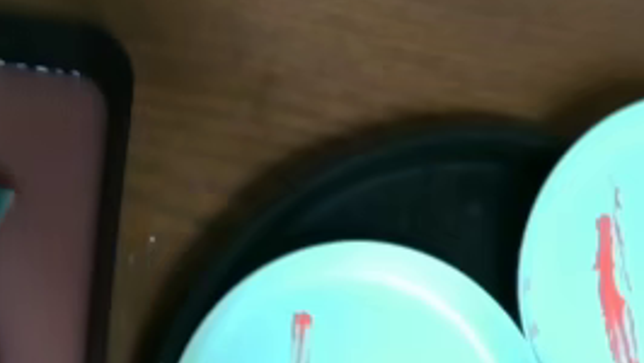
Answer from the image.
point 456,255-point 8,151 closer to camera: Point 8,151
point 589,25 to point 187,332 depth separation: 131 mm
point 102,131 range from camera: 358 mm
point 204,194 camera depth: 369 mm
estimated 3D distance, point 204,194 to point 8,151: 91 mm
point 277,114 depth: 392 mm
